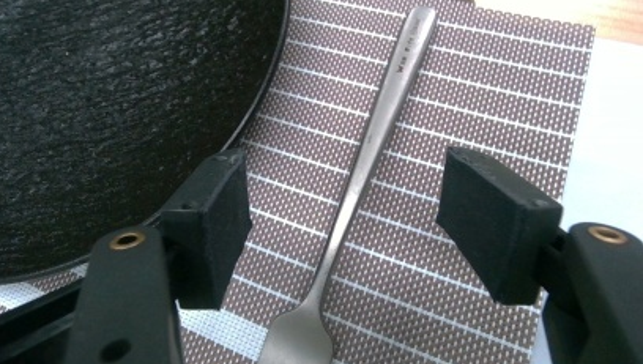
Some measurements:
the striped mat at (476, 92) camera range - 0.131 metres
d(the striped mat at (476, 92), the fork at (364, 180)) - 0.056 metres
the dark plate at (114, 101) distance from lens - 0.144 metres
